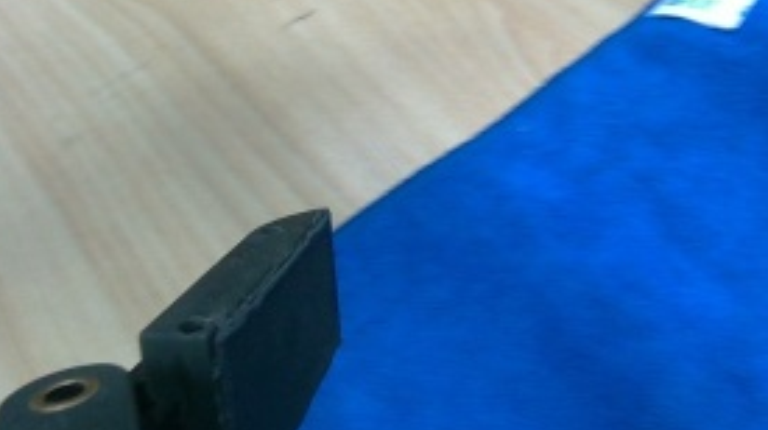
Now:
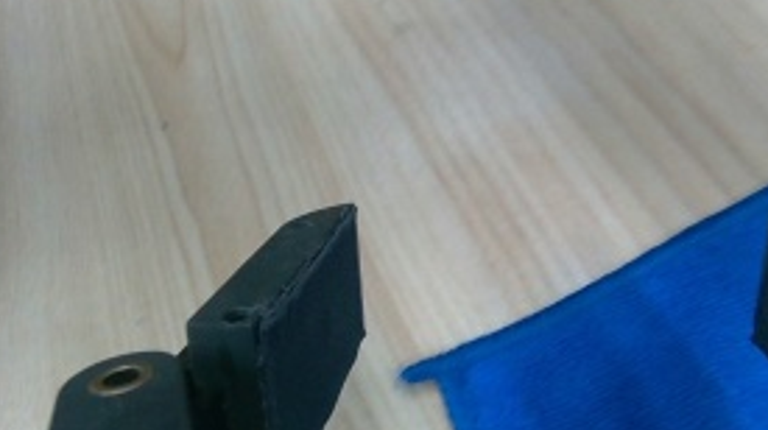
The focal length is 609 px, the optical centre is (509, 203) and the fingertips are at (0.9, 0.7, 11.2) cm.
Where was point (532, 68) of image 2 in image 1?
[180, 154]
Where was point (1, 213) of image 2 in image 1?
out of view
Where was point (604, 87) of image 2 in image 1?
[239, 159]
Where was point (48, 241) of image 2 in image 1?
out of view
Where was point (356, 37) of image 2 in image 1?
[26, 155]
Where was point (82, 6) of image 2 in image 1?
out of view
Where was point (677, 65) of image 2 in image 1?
[300, 129]
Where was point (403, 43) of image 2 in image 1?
[70, 153]
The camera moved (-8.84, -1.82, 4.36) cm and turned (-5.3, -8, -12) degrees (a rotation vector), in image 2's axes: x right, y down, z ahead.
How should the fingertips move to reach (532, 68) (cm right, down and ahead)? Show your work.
Match in image 1: (180, 154)
Lens distortion: small
Corrected for the turn = (180, 154) rotated by (5.3, 8, 12) degrees = (300, 46)
Disparity in x = 300 - 532 = -232 px
Pixels from centre = 300 - 509 = -209 px
Depth = (focal length * move right - pixels from centre * move ahead) / disparity = (609 * (-8.84) - (-209) * 4.36) / (-232) = (-5383.56 - (-911.24)) / (-232) = -4472.32 / (-232) = 19.3 cm
Right of the camera = (x - centre x) * depth / focal length = (532 - 509) * 19.3 / 609 = 0.7 cm
Down from the camera = (y - centre y) * depth / focal length = (68 - 203) * 19.3 / 609 = -4.3 cm
Offset = (right, down, depth) - fingertips = (0.7, -4.3, 19.3) - (0.9, 0.7, 11.2) = (-0.2, -5.0, 8.1) cm
If I closed now, would that point be between the fingertips? no
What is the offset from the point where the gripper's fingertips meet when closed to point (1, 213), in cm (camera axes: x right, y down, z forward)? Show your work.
Match in image 1: out of view, so can't triangulate
Depth by eye: about 17.8 cm
Right of the camera: about -15.0 cm
Down from the camera: about 0.3 cm
Offset = (right, down, depth) - fingertips = (-15.0, 0.3, 17.8) - (0.9, 0.7, 11.2) = (-15.9, -0.4, 6.6) cm
If I closed now, would that point be between the fingertips? no
